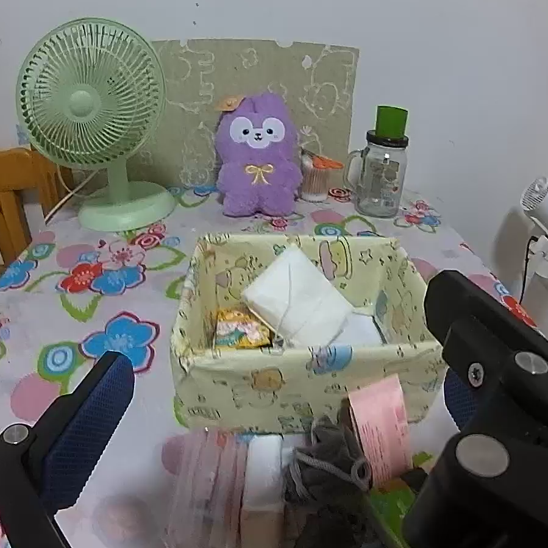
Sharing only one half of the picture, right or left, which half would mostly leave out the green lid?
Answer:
left
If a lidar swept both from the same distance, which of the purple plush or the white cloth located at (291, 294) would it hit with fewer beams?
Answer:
the white cloth
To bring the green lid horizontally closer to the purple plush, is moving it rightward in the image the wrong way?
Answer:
yes
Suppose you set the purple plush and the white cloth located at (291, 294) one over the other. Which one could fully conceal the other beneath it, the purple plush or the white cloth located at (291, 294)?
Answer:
the purple plush
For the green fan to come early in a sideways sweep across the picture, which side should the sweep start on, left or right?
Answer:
left
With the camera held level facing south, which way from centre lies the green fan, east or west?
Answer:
east
